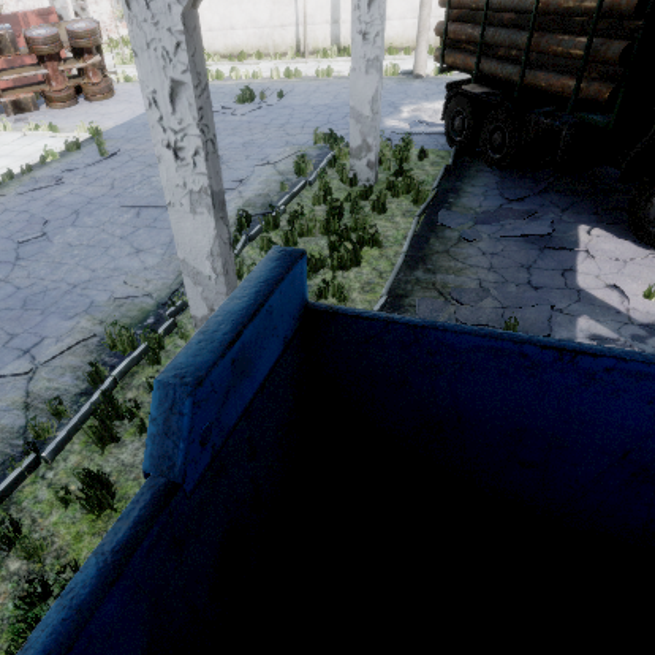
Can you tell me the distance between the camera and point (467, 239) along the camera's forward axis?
982cm

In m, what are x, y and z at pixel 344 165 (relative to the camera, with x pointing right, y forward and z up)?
(0.29, 12.33, 3.67)

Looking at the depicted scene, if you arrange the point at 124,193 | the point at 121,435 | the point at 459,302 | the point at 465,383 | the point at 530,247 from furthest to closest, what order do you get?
1. the point at 124,193
2. the point at 530,247
3. the point at 459,302
4. the point at 121,435
5. the point at 465,383

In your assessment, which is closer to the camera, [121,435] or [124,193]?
[121,435]

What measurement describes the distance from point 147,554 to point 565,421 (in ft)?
6.61

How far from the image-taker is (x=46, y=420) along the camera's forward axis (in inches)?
242

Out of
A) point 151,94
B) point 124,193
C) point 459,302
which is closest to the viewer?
point 151,94

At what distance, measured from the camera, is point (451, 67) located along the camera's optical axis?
43.9 feet

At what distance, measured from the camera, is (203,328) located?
2.05 meters

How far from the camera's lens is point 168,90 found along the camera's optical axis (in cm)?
499

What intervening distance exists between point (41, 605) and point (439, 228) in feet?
29.4

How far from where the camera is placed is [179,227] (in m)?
5.84

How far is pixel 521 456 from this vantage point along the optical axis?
2774 millimetres

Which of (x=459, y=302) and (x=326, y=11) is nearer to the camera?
(x=459, y=302)

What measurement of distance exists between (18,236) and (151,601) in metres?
11.7

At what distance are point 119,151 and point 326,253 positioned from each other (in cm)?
962

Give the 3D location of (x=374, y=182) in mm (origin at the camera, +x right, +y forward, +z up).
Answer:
(970, 12285, 3238)

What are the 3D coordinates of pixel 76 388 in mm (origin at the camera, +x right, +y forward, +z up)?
(-3530, 6657, -856)

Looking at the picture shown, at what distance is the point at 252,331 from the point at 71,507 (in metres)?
4.30

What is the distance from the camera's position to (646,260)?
29.9 ft

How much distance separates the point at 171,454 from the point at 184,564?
0.46 meters

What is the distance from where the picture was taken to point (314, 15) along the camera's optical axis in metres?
26.2
